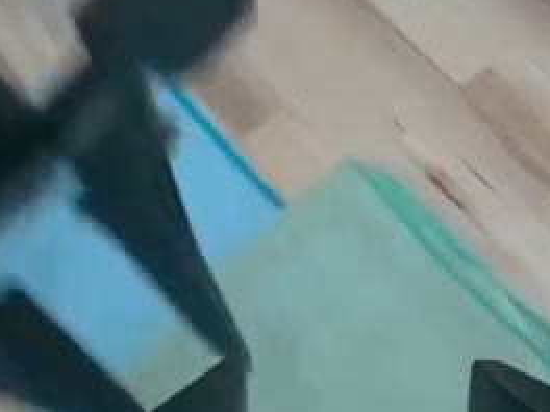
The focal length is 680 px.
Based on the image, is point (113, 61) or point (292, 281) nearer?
point (113, 61)

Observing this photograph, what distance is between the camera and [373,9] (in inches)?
18.35

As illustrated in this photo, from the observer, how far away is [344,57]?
1.484 ft

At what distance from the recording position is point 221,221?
412 millimetres

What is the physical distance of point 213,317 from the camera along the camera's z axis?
18.9 cm

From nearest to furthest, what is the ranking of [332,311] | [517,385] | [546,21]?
1. [517,385]
2. [332,311]
3. [546,21]

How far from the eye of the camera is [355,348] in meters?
0.359

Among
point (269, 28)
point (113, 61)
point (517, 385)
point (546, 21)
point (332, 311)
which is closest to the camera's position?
point (517, 385)

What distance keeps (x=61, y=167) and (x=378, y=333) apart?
9.06 inches

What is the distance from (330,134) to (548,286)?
160 millimetres

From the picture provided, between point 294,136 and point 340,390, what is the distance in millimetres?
164

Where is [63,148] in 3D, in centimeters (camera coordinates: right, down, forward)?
(-5.3, -1.4, 17.2)

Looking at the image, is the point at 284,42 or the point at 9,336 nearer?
the point at 9,336

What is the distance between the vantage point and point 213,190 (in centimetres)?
42.4

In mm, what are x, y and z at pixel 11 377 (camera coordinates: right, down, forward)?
(-73, 48, 186)

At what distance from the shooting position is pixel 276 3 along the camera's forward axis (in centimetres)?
48.7

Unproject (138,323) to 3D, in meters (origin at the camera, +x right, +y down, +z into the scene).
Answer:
(-0.079, 0.069, 0.390)

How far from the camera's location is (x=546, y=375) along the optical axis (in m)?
0.332

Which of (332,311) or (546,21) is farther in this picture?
(546,21)

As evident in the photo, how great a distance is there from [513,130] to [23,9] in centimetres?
37.5

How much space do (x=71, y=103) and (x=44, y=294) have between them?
0.875 feet

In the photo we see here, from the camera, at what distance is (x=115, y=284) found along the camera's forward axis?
0.405 metres

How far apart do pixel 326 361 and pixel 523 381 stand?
0.273 meters
